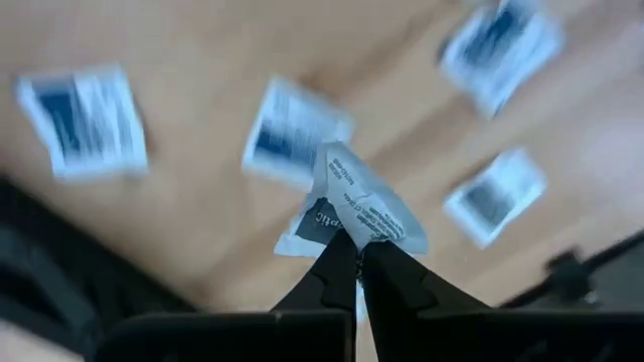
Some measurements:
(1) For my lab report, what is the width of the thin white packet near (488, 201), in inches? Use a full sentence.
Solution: In reality, the thin white packet near (488, 201) is 2.3 in wide.
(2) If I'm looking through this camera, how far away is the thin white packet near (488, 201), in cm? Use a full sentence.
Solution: The depth of the thin white packet near (488, 201) is 21.0 cm.
